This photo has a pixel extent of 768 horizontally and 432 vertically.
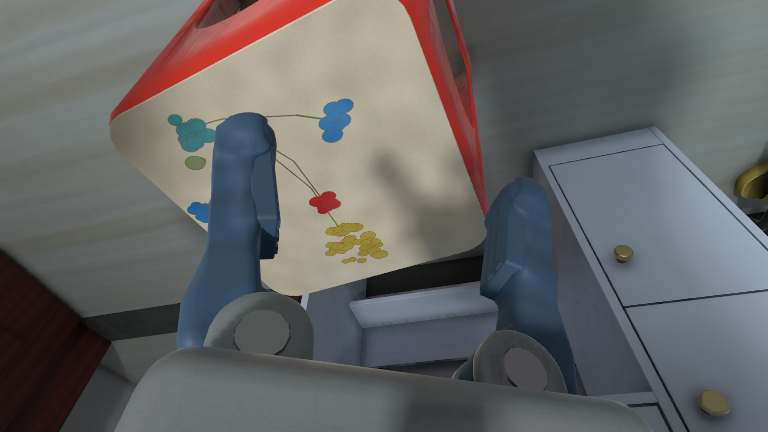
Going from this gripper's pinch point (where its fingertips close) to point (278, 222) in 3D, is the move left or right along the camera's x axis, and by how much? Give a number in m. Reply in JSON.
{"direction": "left", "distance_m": 0.027}

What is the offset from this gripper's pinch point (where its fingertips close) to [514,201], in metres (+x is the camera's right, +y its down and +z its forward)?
(0.038, 0.010, -0.010)

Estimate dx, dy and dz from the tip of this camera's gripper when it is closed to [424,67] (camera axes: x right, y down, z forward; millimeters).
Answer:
(27, -90, 137)

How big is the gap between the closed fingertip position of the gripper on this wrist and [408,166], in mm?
199

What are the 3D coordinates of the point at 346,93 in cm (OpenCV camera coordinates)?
(-2.8, -9.1, 27.4)

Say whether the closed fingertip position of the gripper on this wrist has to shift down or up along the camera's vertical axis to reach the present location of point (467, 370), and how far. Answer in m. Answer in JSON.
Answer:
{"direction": "down", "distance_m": 0.047}

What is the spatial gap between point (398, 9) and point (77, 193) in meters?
1.144

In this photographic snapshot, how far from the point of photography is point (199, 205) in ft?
1.161

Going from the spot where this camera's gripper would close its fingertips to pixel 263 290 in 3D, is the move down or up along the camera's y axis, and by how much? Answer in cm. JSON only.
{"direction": "down", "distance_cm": 3.0}

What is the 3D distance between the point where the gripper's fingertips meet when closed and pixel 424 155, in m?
0.194

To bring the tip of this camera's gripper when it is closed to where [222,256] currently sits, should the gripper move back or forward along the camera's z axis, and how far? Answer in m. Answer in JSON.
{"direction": "back", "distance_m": 0.048}

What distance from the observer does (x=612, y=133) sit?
848 mm

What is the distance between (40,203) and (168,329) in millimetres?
689

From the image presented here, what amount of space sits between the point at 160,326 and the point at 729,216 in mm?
1776

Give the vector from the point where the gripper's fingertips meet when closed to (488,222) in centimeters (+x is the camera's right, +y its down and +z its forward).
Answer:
(3.4, 1.7, 0.3)

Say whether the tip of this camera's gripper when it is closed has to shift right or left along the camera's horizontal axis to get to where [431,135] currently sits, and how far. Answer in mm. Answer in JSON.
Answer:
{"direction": "right", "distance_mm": 36}

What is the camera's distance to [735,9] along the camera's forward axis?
66.9 cm

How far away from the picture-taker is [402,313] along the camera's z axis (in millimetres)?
995

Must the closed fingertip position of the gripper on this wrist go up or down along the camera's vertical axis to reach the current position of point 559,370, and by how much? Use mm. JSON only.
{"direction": "down", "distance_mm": 46}

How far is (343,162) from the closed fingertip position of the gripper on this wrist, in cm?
20.0
